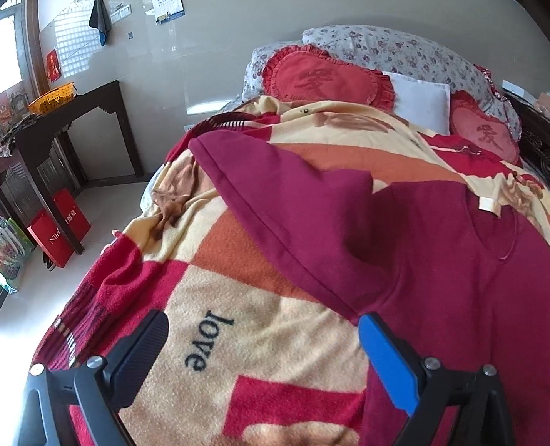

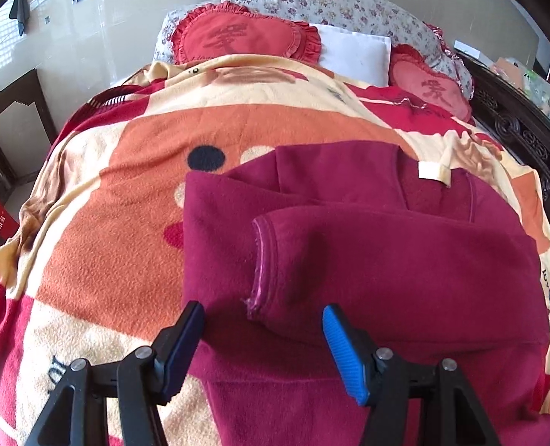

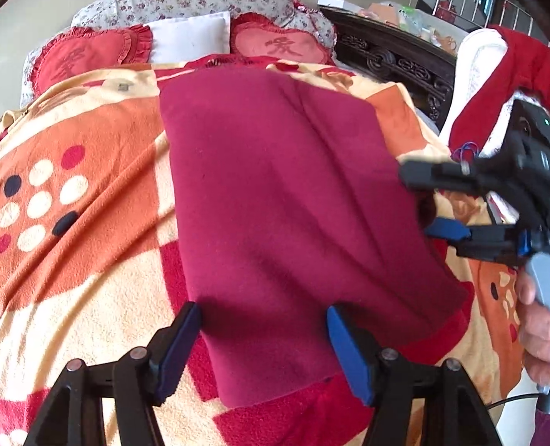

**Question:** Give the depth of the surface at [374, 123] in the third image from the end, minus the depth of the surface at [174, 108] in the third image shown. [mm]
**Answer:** 223 millimeters

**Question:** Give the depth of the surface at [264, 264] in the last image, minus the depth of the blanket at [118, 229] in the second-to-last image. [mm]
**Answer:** -42 millimeters

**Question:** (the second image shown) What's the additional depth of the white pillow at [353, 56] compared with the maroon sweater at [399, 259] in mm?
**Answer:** approx. 410 millimeters

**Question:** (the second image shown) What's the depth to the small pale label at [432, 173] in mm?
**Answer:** approx. 194 millimeters

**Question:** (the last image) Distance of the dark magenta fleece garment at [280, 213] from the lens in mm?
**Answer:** approx. 132 millimeters

